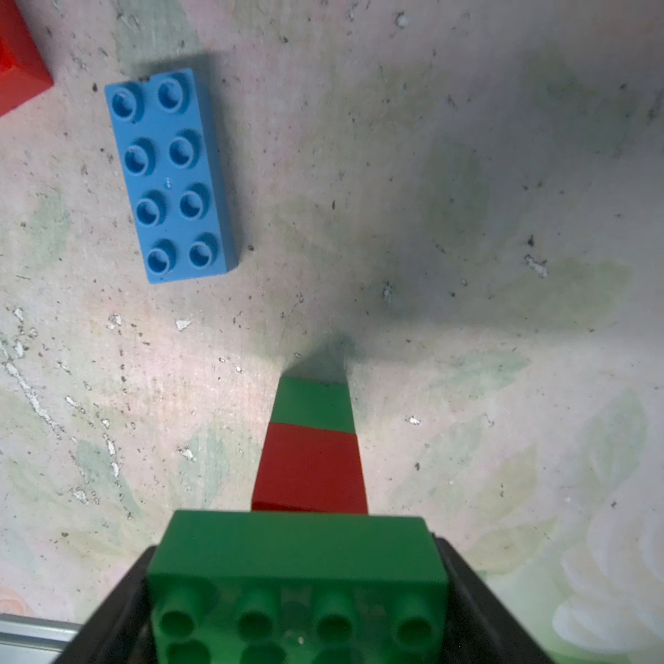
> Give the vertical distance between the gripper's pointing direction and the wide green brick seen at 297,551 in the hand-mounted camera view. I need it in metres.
up 0.017 m
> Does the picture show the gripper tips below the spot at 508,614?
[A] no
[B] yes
A
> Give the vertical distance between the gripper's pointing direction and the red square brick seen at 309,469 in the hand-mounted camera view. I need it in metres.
up 0.002 m
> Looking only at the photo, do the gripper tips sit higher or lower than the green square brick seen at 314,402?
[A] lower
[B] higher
A
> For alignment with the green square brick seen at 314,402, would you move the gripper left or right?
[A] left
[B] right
B
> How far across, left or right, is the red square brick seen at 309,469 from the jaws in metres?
right 0.006 m
